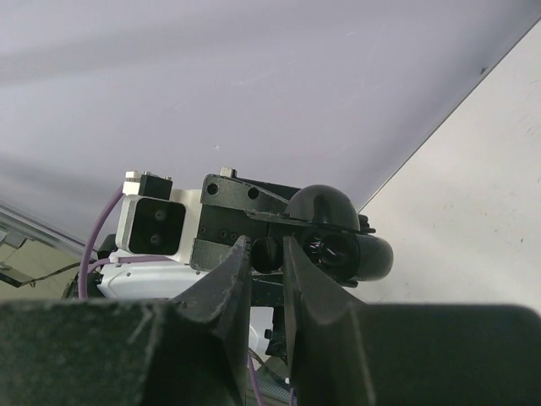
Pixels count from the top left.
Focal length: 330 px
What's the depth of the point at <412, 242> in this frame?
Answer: 54.6 cm.
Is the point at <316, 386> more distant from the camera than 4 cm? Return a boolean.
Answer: True
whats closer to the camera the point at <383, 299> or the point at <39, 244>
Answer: Pretty sure it's the point at <383, 299>.
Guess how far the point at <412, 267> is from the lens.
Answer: The point at <412, 267> sits about 51.7 cm away.
